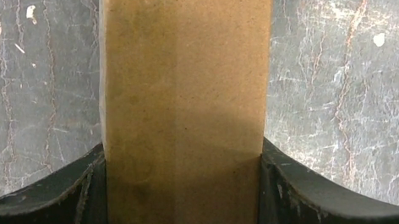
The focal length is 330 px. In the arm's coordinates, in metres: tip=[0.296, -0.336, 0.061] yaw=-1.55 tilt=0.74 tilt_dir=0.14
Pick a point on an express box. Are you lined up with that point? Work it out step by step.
Express box: pixel (184, 102)
Going straight down, the gripper lands at: (185, 138)
Error right in the picture ≈ 0.004 m
Error up in the picture ≈ 0.024 m
Picture right, in the arm's axes = (cos(yaw), sin(yaw)) = (cos(-1.55), sin(-1.55)) = (0.021, -1.000)
Picture up, in the arm's axes = (-sin(yaw), cos(yaw)) = (1.000, 0.021)
Move = error right × picture right + error up × picture up = 0.004 × (0.021, -1.000) + 0.024 × (1.000, 0.021) = (0.024, -0.003) m
Goal = tip + move = (0.296, -0.336) + (0.024, -0.003) = (0.320, -0.339) m
Length of the move = √(0.024² + (-0.003)²) = 0.024 m
Lined up (within 0.02 m)? 0.024 ≥ 0.02, so no
